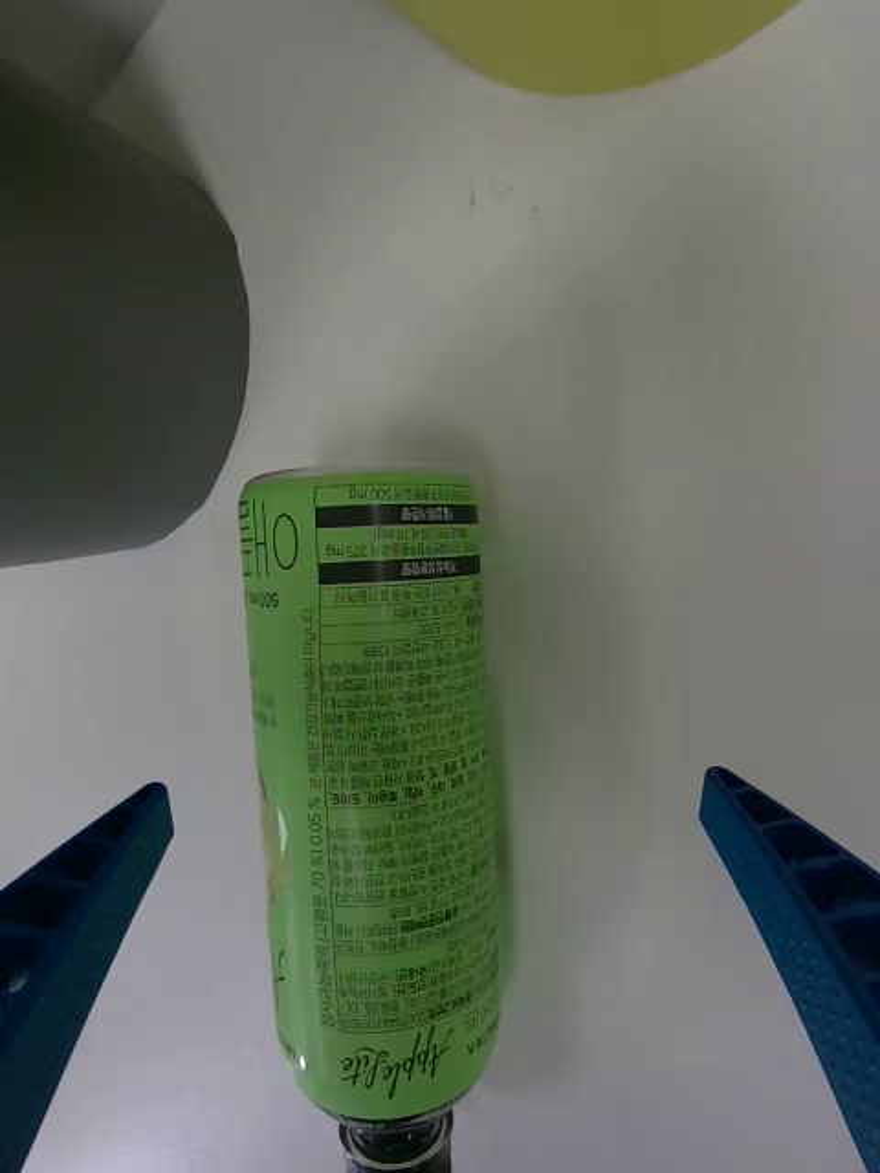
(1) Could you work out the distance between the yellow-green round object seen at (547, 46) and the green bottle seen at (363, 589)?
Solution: 134 millimeters
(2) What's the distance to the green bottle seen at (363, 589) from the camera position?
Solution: 165 millimeters
